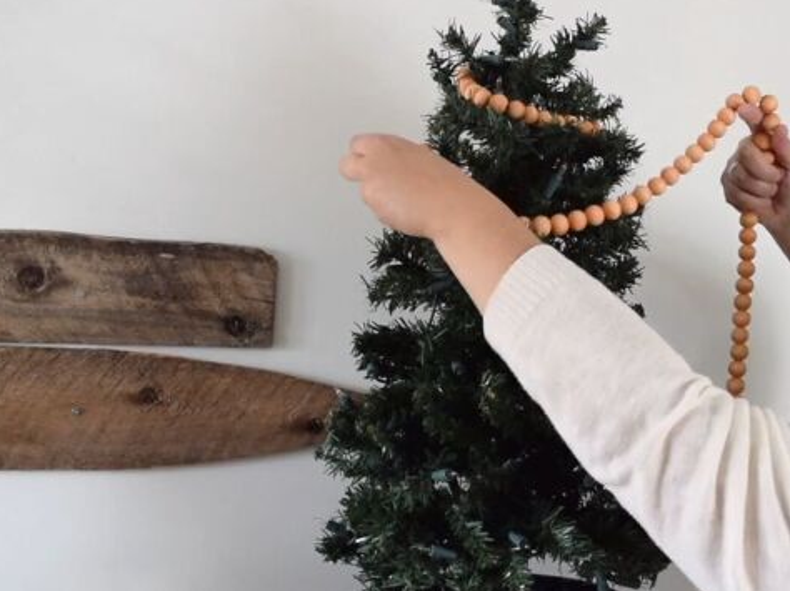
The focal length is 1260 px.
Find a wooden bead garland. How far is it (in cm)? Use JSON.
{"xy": [650, 188], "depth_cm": 117.8}
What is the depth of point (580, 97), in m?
1.220
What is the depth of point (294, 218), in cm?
153.8
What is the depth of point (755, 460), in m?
1.001
